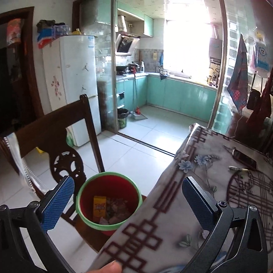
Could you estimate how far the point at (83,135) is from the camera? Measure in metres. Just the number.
1.676
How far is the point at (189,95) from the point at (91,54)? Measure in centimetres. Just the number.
201.4
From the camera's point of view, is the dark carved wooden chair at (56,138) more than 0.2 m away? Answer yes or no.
yes
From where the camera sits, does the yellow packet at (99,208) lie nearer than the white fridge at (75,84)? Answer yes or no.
yes
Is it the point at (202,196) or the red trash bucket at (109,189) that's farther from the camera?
red trash bucket at (109,189)
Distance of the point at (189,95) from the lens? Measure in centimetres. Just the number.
241.6
